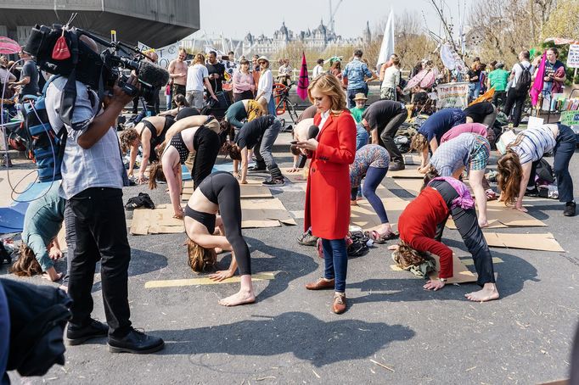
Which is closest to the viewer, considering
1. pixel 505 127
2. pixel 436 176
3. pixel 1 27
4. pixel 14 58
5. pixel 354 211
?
pixel 436 176

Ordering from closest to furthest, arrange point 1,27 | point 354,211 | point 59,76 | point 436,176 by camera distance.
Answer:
point 59,76, point 436,176, point 354,211, point 1,27

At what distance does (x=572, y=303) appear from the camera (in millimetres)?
4098

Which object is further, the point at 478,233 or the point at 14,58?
the point at 14,58

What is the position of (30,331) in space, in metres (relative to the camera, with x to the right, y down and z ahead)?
(-0.79, 0.42, 1.60)

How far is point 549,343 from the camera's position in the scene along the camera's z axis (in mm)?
3490

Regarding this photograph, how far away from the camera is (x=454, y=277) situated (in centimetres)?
447

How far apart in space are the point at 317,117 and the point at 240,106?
4.13 metres

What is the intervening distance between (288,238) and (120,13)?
997 inches

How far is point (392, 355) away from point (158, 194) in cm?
478

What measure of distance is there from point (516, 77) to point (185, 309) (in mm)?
11704

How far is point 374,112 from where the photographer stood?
8461mm

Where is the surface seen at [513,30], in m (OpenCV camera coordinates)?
(10.83, -7.83, 25.28)

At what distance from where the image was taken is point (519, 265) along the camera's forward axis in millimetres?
4883

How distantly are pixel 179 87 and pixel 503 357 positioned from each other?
34.9ft

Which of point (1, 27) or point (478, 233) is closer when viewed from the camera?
point (478, 233)

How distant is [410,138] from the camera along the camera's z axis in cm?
1084

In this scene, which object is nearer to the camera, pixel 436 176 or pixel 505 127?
pixel 436 176

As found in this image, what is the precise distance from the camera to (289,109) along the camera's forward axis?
1474 cm

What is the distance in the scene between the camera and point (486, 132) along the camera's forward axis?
23.3 feet

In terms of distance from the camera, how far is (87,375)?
306cm

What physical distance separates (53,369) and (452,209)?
10.3ft

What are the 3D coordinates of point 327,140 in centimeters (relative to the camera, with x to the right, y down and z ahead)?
(27, -38, 380)
